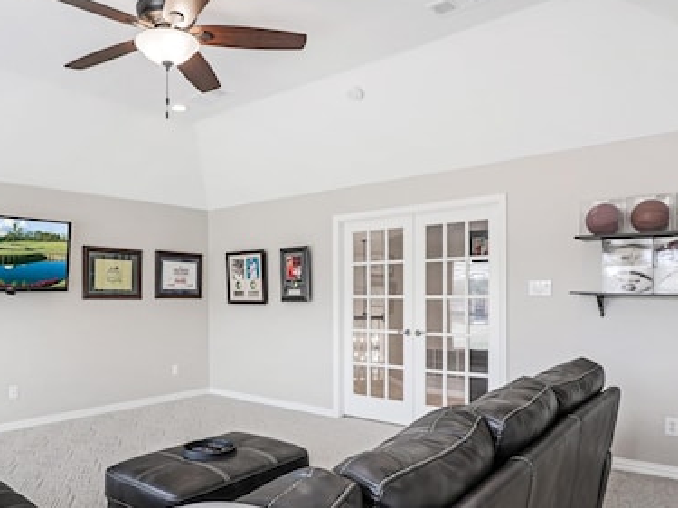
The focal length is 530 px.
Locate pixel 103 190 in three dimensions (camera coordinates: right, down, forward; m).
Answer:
(-2.48, -0.66, 5.37)

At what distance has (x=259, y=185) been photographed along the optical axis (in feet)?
19.6

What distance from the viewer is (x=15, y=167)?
459 cm

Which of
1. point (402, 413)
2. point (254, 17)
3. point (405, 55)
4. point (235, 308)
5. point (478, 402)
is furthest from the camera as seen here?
point (235, 308)

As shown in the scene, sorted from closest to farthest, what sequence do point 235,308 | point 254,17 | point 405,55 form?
1. point 254,17
2. point 405,55
3. point 235,308

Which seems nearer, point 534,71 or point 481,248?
point 534,71

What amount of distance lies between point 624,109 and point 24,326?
5.22 m

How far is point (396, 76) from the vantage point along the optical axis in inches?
172

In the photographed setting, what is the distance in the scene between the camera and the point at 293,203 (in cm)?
588

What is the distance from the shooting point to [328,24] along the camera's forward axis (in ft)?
11.8

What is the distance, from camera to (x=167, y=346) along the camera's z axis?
595 centimetres

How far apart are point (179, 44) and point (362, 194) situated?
2937 mm

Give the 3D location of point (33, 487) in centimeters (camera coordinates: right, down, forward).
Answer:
(-201, 153, 314)

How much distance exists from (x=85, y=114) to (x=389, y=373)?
373 centimetres

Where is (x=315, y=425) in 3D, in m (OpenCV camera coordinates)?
(-0.24, 1.67, 5.04)

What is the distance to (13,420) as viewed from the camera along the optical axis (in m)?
4.48

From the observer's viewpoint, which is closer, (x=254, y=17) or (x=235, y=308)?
(x=254, y=17)

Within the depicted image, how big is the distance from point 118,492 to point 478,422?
1738mm

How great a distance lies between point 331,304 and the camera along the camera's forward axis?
219 inches

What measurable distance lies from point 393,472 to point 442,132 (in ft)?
12.9

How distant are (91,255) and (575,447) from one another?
477cm

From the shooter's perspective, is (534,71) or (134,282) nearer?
(534,71)

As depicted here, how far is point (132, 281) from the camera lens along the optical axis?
5.63 meters
